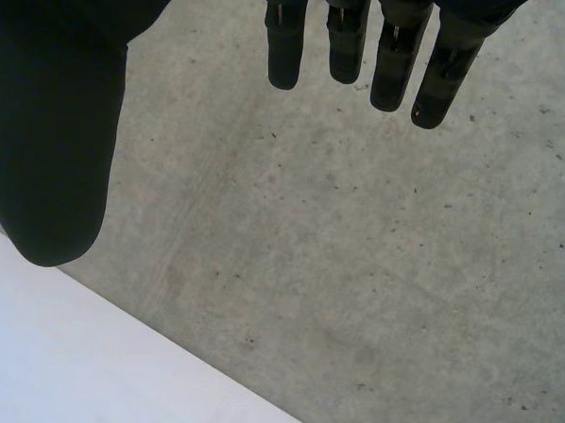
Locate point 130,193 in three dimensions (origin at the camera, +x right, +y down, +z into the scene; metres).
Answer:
(-0.295, -0.036, 0.715)

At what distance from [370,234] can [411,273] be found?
0.09 metres

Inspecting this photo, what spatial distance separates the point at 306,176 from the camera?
0.66 meters

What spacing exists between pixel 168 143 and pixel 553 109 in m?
0.66

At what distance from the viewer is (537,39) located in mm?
613

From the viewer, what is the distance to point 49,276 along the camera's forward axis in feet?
2.28

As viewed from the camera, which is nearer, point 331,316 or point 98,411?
point 98,411

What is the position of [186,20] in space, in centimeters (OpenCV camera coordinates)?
(-18.6, -37.2, 71.2)

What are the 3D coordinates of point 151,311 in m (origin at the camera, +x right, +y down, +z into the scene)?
(-0.248, 0.189, 0.698)

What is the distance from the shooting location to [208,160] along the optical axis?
0.69 metres

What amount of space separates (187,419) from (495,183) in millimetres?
594

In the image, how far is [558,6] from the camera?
60.9 centimetres

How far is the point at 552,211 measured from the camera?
0.60m

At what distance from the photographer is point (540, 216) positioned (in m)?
0.60

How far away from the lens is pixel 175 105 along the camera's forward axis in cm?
70.8

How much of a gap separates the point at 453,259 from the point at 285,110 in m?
0.39

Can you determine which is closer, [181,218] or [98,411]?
[98,411]

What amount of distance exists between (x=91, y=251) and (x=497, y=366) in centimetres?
75.4

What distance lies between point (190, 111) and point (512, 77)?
56.1 centimetres

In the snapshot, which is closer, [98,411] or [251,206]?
[98,411]

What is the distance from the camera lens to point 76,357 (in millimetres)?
520
